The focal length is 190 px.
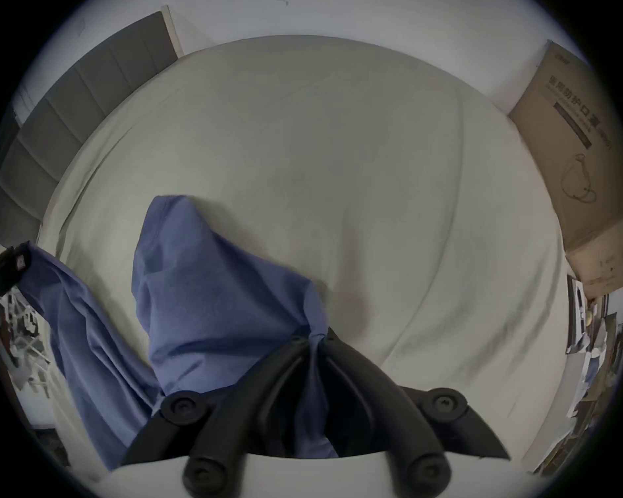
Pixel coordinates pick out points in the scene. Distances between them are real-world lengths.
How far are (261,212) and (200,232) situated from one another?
48 millimetres

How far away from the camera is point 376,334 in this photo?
102 mm

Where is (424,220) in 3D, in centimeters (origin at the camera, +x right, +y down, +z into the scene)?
(8.7, -2.2, 12.7)

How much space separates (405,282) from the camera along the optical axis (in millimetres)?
112

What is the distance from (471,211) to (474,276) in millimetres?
63

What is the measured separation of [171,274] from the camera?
4.42 inches

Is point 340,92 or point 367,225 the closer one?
point 367,225

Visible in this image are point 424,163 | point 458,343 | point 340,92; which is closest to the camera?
point 458,343

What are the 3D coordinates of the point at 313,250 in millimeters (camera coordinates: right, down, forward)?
(1, 1, 119)

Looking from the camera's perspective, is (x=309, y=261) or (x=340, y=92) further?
(x=340, y=92)

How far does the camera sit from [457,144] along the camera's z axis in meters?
0.164

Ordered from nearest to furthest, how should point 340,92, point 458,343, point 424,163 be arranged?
point 458,343 < point 424,163 < point 340,92

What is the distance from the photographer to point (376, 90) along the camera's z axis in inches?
7.64

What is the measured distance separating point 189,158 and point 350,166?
0.154 meters

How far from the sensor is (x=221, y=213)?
12.7cm

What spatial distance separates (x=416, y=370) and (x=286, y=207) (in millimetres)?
143

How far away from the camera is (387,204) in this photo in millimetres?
130

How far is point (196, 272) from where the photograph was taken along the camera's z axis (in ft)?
0.377

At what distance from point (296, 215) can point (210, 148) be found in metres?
0.118

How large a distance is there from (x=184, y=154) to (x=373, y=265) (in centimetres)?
20.4

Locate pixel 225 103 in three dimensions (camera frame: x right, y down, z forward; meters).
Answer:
(-0.112, -0.189, 0.179)

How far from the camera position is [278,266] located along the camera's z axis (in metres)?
0.115
